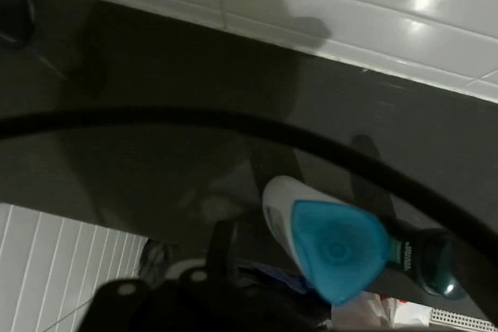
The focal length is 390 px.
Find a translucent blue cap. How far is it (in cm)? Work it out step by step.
Location: (338, 232)
Endpoints: (335, 304), (341, 204)
Apparent span = sqrt((341 - 335)^2 + (304 - 204)^2) = 100 px
Actual span ≈ 4.4 cm
Distance from the camera = focal length * actual span / apparent span = 390 * 4.4 / 100 = 17.2 cm
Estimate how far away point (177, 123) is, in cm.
37.4
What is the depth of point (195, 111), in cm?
37.4
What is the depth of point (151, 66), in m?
0.373
